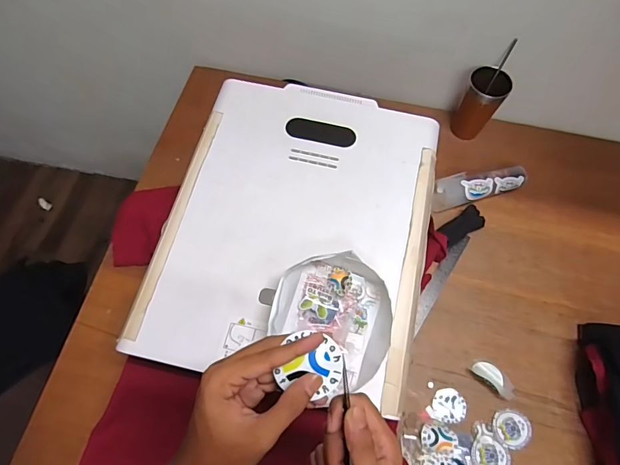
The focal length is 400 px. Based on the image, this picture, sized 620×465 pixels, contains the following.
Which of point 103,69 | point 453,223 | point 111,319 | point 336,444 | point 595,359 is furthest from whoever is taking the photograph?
point 103,69

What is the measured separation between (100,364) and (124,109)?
4.328 feet

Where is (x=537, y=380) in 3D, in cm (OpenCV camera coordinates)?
(40.0, 26.1, 70.6)

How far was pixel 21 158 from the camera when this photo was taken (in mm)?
1787

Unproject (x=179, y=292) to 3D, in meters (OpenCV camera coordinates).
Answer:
(-0.192, 0.087, 0.589)

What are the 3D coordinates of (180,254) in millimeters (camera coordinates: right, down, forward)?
(-197, 34, 611)

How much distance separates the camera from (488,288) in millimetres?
776

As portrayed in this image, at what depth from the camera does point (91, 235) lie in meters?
1.697

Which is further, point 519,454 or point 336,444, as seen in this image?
point 519,454

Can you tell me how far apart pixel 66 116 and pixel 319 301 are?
159.6cm

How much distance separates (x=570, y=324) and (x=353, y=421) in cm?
61.9

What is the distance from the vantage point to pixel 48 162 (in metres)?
1.802

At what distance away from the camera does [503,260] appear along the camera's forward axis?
0.796m

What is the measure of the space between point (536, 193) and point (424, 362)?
437 millimetres

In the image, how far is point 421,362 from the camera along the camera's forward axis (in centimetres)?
71.5

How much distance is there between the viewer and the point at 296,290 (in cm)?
57.7

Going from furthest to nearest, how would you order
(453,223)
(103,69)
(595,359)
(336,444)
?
(103,69)
(453,223)
(595,359)
(336,444)

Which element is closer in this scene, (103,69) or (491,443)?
(491,443)

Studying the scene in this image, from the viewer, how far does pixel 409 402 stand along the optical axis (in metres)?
0.685

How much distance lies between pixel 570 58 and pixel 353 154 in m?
0.706

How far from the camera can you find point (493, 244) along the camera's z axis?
809 millimetres

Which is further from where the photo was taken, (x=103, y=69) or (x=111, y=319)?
(x=103, y=69)

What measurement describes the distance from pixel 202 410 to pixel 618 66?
1123 mm
